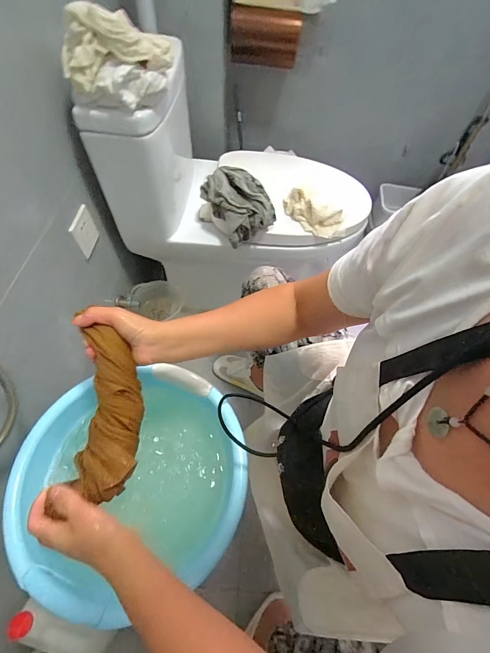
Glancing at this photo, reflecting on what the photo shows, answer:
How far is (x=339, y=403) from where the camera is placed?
35.0cm

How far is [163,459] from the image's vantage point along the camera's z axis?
0.527 meters

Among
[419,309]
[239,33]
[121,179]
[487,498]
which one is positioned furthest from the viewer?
[239,33]

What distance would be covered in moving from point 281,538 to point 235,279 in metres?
0.693

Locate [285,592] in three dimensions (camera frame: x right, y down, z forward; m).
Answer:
(0.066, 0.430, 0.483)

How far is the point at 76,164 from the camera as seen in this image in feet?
2.085

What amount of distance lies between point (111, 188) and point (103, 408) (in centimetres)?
53.5

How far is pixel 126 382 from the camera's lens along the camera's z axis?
15.36 inches

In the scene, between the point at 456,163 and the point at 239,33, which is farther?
the point at 456,163

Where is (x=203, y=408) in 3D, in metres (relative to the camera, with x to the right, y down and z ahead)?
(-0.075, 0.149, 0.545)

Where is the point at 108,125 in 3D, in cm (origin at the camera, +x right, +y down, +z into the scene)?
(-25.4, -37.6, 55.8)

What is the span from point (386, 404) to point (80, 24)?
681mm

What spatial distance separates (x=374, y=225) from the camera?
52.09 inches

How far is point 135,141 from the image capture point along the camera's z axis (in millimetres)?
591

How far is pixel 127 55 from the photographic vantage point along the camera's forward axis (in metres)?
0.490

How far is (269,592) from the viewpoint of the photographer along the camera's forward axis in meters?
0.723

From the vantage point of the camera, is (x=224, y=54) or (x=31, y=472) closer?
(x=31, y=472)

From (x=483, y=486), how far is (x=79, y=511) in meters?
0.371

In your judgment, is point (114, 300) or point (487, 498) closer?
point (487, 498)

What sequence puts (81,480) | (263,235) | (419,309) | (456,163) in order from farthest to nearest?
(456,163)
(263,235)
(81,480)
(419,309)

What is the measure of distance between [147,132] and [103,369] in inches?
18.79

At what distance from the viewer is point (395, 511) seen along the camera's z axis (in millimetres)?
222

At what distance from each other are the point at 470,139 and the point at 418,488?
1381mm
